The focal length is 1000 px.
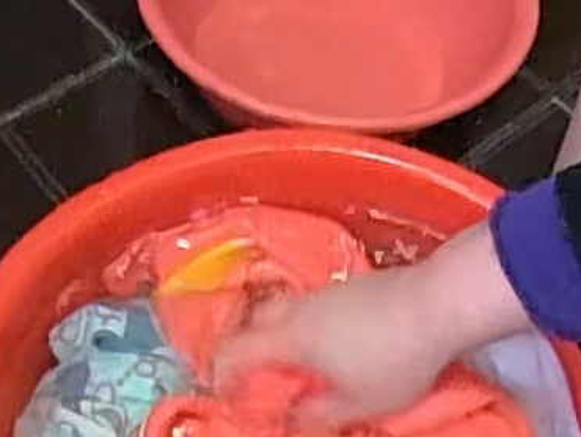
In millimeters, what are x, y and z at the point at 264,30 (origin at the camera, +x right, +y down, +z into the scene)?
(-27, -197, 1041)

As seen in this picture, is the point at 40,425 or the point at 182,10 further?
the point at 182,10

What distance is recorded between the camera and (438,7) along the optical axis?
105.6cm

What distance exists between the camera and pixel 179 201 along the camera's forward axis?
0.562m

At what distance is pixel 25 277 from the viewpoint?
1.661 ft

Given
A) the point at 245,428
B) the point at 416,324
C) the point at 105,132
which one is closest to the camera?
the point at 416,324

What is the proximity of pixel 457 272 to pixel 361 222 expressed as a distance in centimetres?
13.4

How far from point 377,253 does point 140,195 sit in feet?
0.456

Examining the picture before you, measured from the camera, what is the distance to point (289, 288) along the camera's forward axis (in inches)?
22.25

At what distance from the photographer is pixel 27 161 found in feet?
3.094

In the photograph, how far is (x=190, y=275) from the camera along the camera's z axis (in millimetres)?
559

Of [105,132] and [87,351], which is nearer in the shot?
[87,351]

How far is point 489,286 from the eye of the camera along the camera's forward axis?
0.447m

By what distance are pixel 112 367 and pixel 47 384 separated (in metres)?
0.036

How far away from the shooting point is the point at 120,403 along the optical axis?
1.653 feet

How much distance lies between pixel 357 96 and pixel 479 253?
643 millimetres

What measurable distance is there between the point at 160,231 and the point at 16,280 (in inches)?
3.59

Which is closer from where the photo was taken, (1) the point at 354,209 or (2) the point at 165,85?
(1) the point at 354,209

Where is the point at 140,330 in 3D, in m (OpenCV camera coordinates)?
(-0.081, 0.060, 0.540)

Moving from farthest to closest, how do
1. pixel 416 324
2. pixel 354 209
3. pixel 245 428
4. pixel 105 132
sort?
1. pixel 105 132
2. pixel 354 209
3. pixel 245 428
4. pixel 416 324

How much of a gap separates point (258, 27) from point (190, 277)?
533 millimetres

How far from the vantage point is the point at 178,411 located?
51.8cm

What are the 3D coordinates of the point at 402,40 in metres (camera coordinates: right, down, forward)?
(0.119, -0.189, 1.067)
